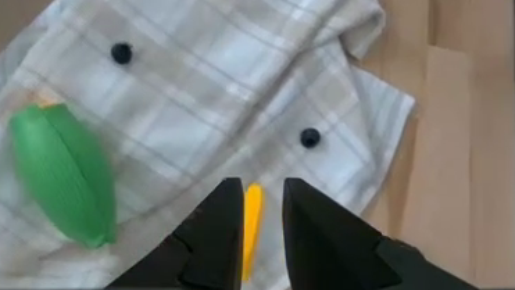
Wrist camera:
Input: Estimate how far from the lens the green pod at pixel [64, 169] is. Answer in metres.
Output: 0.247 metres
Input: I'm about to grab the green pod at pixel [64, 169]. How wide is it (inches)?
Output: 1.8 inches
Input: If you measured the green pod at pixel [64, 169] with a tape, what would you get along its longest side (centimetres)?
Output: 8.9 centimetres
